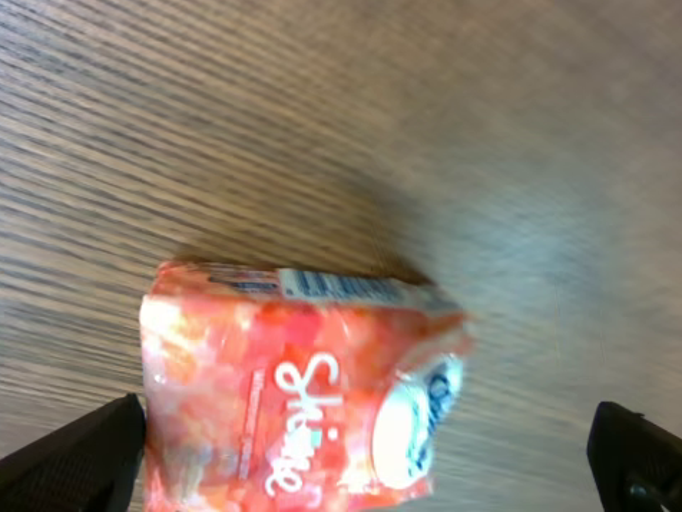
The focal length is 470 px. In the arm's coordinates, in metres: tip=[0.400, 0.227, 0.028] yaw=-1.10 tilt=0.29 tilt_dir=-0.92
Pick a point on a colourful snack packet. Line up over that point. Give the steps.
Colourful snack packet: at (303, 362)
Spot straight below the gripper: (360, 409)
Error right in the picture ≈ -0.012 m
Error up in the picture ≈ 0.012 m
Picture right, in the arm's axes = (cos(yaw), sin(yaw)) = (cos(-1.10), sin(-1.10)) = (0.454, -0.891)
Picture up, in the arm's axes = (-sin(yaw), cos(yaw)) = (0.891, 0.454)
Move = error right × picture right + error up × picture up = -0.012 × (0.454, -0.891) + 0.012 × (0.891, 0.454) = (0.005, 0.016) m
New position = tip + move = (0.400, 0.227) + (0.005, 0.016) = (0.405, 0.243) m
Distance to move = √(0.005² + 0.016²) = 0.017 m
Lined up before moving (within 0.02 m)? 0.017 < 0.02, so yes
